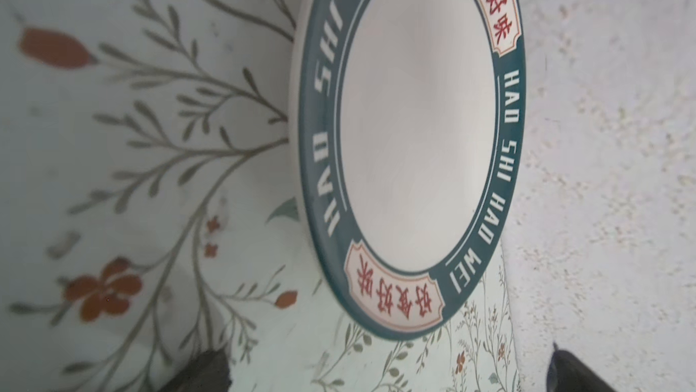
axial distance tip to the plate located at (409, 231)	7 cm
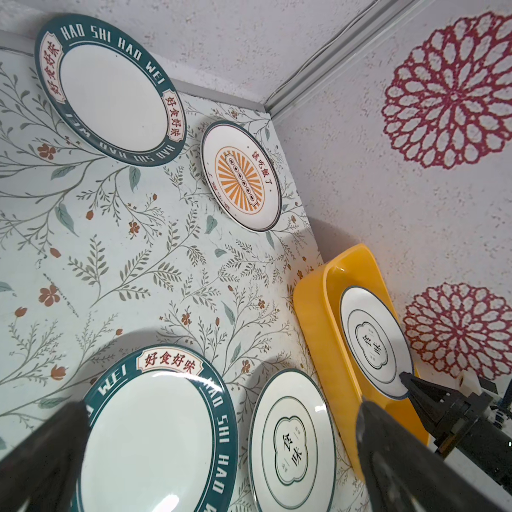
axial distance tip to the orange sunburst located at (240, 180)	41 cm
